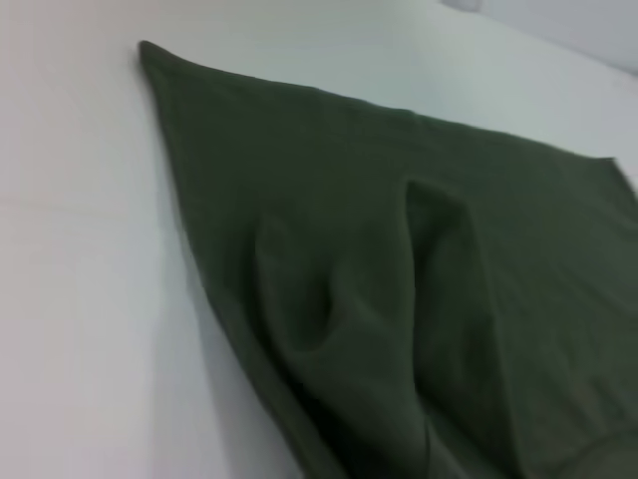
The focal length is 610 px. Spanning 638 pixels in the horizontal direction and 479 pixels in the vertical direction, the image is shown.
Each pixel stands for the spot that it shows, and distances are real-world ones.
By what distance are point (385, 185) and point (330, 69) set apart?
0.159 m

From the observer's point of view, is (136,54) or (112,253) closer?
(112,253)

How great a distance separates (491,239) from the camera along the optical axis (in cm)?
44.2

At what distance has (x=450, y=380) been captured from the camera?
1.047 feet

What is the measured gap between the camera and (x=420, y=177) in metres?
0.461

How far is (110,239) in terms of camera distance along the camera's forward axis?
0.293 meters

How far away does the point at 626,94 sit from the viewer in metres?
0.913

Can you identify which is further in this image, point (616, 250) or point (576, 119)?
point (576, 119)

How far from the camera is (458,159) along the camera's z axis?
0.518 meters

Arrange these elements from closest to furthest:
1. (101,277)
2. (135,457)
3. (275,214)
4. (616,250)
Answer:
1. (135,457)
2. (101,277)
3. (275,214)
4. (616,250)

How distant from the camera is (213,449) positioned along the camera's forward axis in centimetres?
23.8

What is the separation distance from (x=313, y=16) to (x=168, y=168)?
33.4 centimetres

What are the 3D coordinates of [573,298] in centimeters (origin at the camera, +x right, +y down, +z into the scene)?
(18.5, 4.0, 43.4)

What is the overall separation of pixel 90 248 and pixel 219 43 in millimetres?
260

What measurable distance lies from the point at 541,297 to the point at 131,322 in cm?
28.0

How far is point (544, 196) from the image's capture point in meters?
0.536

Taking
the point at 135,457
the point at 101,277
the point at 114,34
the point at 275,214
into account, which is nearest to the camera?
the point at 135,457

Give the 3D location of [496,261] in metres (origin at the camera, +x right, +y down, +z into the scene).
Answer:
(0.128, 0.013, 0.423)

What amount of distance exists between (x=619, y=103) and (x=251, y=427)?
80.7cm

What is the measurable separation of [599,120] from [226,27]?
0.497 m

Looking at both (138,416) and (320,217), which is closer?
(138,416)

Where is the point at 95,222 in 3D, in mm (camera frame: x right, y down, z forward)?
(-105, -10, 296)

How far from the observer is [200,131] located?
0.387 meters
